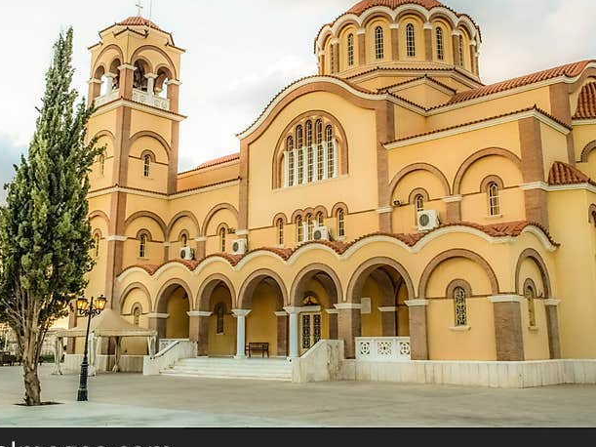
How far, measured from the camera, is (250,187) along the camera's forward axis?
29.4 m

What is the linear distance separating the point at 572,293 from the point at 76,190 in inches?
615

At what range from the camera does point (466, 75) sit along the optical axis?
1186 inches

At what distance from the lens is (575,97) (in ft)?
81.0

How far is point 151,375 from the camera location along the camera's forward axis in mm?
25602

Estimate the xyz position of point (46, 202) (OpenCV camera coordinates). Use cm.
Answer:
(-549, -46, 1406)

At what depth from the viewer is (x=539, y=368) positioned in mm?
19314

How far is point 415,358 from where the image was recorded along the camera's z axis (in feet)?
67.3

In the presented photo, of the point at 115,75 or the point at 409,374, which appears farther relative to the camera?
the point at 115,75

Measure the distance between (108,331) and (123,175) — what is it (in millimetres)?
8923

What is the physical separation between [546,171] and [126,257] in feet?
64.2

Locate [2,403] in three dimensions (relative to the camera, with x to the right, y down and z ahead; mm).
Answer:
(-6623, 4031, 14457)

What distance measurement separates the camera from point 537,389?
697 inches

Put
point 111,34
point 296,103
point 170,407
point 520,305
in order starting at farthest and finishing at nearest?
point 111,34, point 296,103, point 520,305, point 170,407

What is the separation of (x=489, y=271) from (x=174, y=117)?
2068 cm

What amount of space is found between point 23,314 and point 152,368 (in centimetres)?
1213

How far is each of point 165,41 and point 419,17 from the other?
44.0 ft

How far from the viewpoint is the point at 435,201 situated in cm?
2356

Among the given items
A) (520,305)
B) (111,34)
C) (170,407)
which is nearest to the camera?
(170,407)

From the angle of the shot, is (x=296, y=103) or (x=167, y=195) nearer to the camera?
(x=296, y=103)

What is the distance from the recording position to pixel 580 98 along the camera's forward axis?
81.4 feet

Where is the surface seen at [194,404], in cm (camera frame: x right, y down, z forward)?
(-223, 389, 1393)

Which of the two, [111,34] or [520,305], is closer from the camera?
[520,305]
